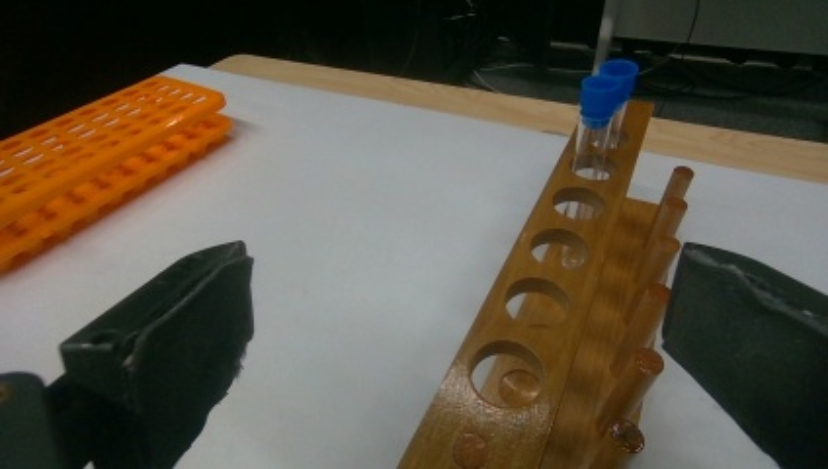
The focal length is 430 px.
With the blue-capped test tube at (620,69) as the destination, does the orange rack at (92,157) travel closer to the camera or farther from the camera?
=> closer
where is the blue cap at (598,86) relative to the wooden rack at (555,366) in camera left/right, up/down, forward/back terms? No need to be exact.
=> right: 1 in; up: 4 in; forward: 2 in
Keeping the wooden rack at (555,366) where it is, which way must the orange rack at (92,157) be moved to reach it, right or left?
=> right
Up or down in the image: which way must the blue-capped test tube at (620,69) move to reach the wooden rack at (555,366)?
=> down
